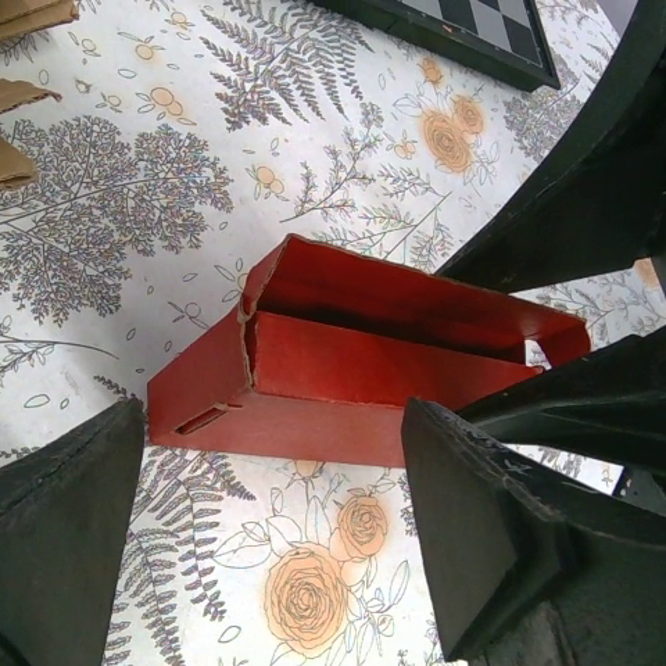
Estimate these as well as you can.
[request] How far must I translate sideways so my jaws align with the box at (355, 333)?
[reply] right by 0.024 m
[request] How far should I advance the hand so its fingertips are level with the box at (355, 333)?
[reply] 0.036 m
